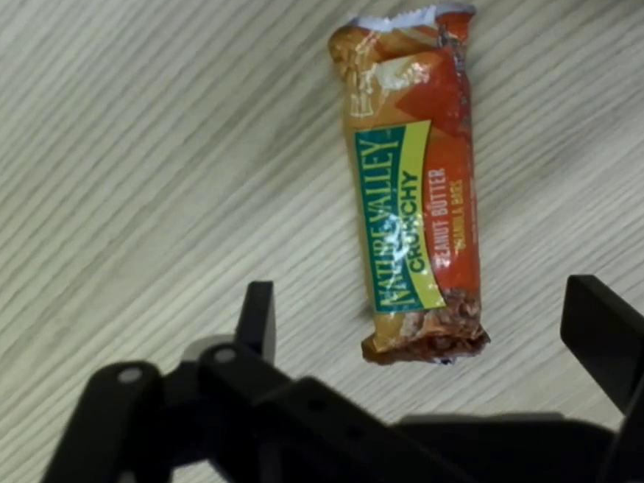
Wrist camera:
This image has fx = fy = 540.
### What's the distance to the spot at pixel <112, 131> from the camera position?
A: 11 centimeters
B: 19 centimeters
B

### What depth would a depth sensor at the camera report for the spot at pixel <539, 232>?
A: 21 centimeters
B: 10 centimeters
A

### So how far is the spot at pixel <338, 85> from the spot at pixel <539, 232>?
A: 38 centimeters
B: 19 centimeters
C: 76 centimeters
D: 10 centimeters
D

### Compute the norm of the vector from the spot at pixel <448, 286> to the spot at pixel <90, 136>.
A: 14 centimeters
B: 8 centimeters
A

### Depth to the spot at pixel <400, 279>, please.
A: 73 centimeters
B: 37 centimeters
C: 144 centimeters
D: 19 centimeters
D

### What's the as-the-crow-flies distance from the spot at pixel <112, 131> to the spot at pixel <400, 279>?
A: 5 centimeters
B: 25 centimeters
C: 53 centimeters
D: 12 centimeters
D

